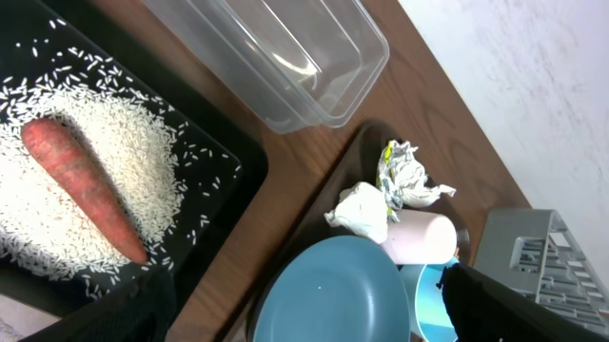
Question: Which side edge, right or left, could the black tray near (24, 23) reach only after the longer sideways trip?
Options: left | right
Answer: right

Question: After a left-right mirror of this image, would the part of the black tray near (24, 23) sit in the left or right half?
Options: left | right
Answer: right

